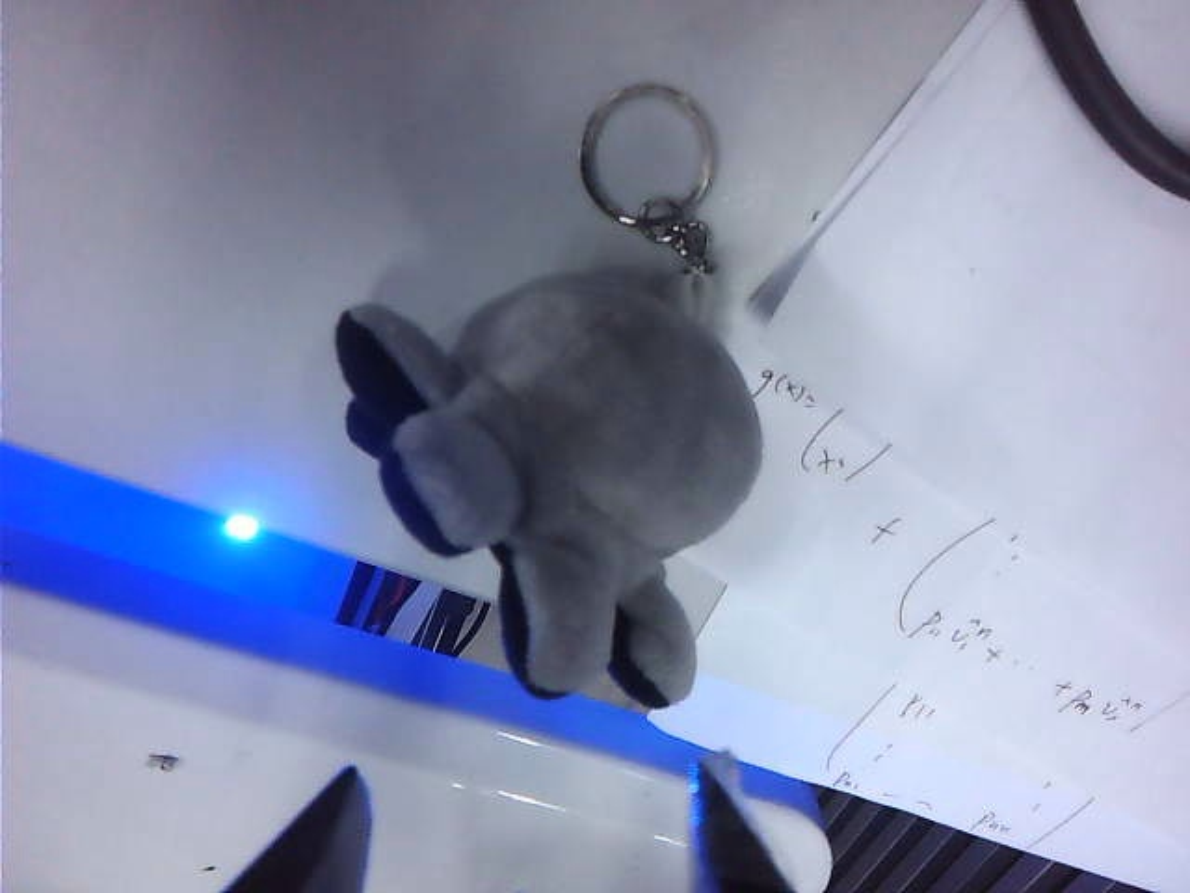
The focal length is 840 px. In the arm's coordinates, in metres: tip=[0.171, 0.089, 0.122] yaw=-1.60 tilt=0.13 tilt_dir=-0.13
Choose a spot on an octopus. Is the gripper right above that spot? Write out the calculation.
Octopus: at (586, 449)
Spot straight below the gripper: (541, 650)
Error right in the picture ≈ 0.005 m
Error up in the picture ≈ 0.020 m
Picture right, in the arm's axes = (cos(yaw), sin(yaw)) = (cos(-1.60), sin(-1.60)) = (-0.029, -1.000)
Picture up, in the arm's axes = (-sin(yaw), cos(yaw)) = (1.000, -0.029)
Move = error right · picture right + error up · picture up = 0.005 · (-0.029, -1.000) + 0.020 · (1.000, -0.029) = (0.020, -0.006) m
Target = tip + move = (0.171, 0.089) + (0.020, -0.006) = (0.191, 0.083) m
Length of the move = √(0.020² + (-0.006)²) = 0.021 m
Lined up (within 0.02 m)? 0.021 ≥ 0.02, so no
